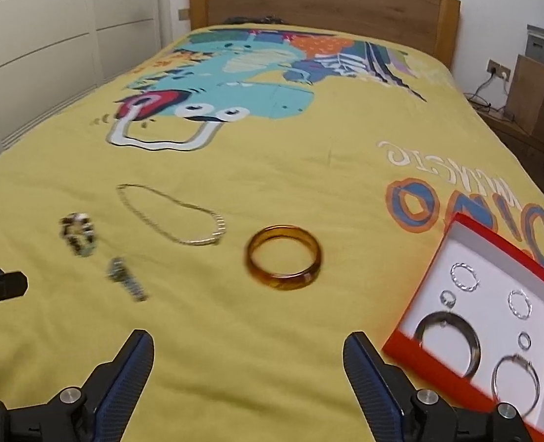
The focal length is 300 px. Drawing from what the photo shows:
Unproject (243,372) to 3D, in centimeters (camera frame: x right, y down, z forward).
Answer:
(-2.1, 11.6, 21.1)

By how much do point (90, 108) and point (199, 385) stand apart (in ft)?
2.653

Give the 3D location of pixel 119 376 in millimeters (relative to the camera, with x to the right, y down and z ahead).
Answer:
(-45, 45, 73)

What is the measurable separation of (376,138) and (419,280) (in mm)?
326

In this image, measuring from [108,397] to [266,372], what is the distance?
16.8cm

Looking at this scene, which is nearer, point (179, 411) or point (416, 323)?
point (179, 411)

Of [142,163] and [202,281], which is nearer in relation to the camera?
[202,281]

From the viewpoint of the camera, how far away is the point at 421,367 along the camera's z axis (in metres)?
0.201

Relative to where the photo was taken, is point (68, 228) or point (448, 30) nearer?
point (68, 228)

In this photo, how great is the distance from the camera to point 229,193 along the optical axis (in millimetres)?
374

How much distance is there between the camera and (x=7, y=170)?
47.5 centimetres

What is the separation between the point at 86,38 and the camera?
108.5 cm

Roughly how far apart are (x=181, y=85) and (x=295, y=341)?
75.7 cm

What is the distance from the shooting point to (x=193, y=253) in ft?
0.995

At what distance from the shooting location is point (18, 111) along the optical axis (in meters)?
0.850

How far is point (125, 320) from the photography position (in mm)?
243

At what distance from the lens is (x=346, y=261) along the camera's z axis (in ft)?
0.981

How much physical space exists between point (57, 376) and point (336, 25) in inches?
72.24

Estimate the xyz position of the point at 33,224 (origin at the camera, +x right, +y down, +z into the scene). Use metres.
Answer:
(-0.338, -0.005, 0.334)

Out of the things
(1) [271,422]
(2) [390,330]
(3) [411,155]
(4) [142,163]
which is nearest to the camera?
(1) [271,422]

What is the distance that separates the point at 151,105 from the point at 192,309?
0.559 m

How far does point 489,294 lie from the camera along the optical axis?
273mm

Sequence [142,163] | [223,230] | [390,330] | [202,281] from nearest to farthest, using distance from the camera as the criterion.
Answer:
[390,330]
[202,281]
[223,230]
[142,163]
